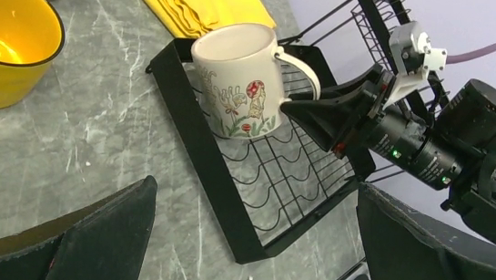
Input: If the robot picked up the handle near (280,55), would it need to carry it left or right to reach the yellow mug near (21,25)?
Output: left
Input: i'm wondering: would 45 cm forward take the fingertips past the handle near (280,55)? (yes/no)
Output: yes
